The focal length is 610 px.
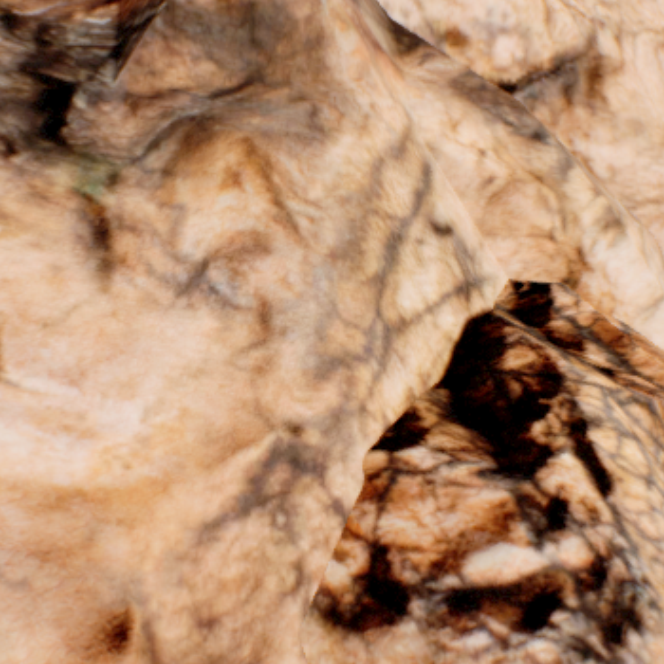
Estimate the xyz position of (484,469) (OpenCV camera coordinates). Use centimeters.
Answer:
(108, 97, 442)

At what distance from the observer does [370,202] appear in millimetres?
5706

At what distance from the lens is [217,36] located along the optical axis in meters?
6.00

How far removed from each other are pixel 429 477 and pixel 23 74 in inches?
197

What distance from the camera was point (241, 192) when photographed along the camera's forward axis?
4988mm

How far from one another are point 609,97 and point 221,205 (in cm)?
741

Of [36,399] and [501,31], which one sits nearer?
[36,399]

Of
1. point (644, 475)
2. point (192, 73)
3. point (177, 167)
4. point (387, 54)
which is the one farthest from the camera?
point (387, 54)

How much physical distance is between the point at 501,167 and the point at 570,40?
3588 mm

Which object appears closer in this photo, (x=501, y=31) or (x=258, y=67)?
(x=258, y=67)

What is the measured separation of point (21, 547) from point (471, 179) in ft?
19.7

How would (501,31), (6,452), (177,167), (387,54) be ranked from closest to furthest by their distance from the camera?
1. (6,452)
2. (177,167)
3. (387,54)
4. (501,31)

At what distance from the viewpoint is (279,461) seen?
423cm

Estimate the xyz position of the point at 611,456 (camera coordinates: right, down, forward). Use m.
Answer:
(2.07, 0.91, 4.65)

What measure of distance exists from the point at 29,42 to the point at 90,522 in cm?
490

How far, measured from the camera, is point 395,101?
6.85 meters

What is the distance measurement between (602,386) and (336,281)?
2431 mm

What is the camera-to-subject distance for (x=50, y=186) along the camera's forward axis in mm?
4843

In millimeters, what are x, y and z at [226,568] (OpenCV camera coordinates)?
(-649, 1428, 3709)

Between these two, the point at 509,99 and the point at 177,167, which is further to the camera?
the point at 509,99

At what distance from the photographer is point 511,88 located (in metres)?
9.18

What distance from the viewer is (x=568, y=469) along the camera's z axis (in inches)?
175

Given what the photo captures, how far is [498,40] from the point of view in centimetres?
890
